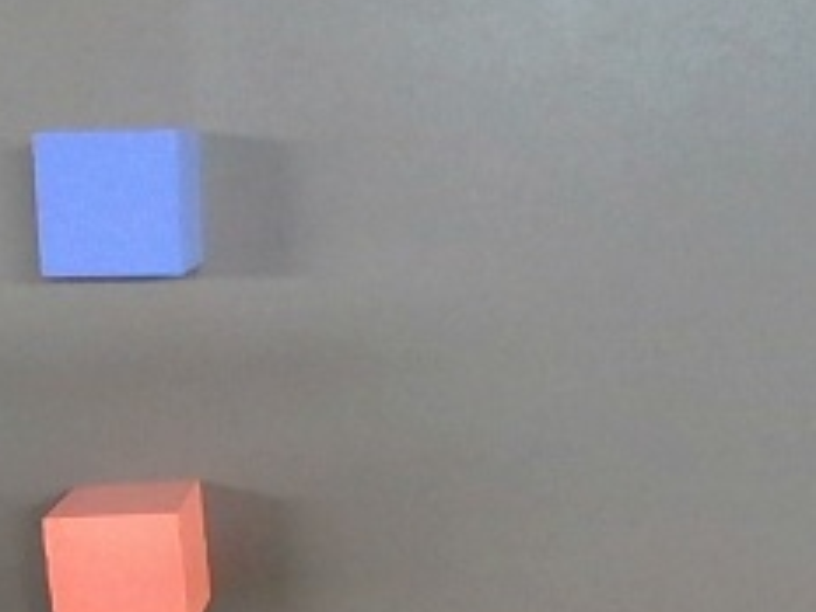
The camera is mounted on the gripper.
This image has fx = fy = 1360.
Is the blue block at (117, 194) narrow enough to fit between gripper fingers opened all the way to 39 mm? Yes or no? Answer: No
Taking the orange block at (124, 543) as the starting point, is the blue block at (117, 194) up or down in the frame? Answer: Up
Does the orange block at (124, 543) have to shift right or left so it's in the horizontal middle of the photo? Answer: Right
